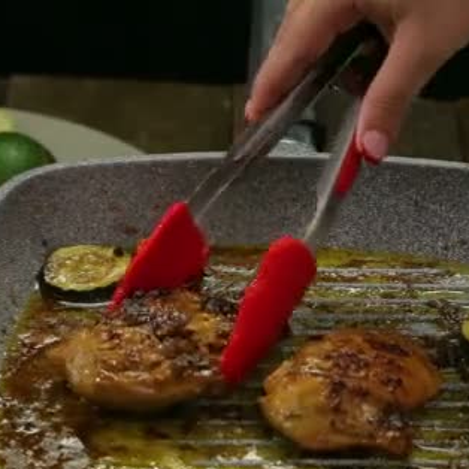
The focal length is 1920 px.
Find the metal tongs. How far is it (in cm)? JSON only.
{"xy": [283, 254], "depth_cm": 95.6}
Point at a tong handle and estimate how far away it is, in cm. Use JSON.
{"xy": [281, 115], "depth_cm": 100.0}
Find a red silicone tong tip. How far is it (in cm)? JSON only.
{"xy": [268, 305], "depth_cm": 96.5}
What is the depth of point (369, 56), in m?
1.016
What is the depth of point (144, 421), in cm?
94.5
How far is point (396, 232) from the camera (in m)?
1.074
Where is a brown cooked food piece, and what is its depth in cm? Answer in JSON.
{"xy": [147, 353], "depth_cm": 95.2}
